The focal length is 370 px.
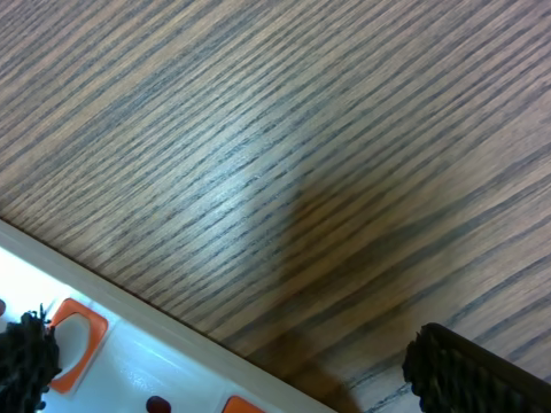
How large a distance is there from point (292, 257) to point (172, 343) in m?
0.04

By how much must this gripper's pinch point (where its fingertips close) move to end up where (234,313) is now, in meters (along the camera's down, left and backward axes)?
(-0.001, 0.004, -0.022)

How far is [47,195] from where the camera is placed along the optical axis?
0.389 feet

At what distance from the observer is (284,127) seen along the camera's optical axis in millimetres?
116

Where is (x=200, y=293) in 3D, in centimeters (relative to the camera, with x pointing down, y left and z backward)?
(2.7, 2.4, -11.6)

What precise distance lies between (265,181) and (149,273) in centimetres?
4.8

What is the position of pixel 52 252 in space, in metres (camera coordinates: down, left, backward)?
(0.015, 0.073, -0.115)

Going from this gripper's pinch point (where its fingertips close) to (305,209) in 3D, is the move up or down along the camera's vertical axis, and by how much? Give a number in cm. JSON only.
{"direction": "up", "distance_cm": 3.4}

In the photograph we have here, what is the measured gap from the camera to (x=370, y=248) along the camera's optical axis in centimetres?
11.4

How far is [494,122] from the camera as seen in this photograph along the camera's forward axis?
0.370 feet

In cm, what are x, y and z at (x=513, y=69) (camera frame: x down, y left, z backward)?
(-3.9, -6.8, -11.3)

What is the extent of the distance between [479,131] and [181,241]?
95mm

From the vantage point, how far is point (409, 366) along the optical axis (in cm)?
10.9

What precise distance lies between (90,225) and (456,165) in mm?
115

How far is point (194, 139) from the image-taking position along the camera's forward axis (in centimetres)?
11.6

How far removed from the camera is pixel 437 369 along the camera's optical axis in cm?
9.0

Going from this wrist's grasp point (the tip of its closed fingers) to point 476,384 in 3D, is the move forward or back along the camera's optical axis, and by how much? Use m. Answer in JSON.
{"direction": "back", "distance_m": 0.017}

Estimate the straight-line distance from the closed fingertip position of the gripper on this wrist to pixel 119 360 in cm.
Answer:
3.3

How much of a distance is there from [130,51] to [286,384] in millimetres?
117

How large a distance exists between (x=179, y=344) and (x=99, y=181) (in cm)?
5.9

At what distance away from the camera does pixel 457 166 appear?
113 mm

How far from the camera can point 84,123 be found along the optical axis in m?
0.12
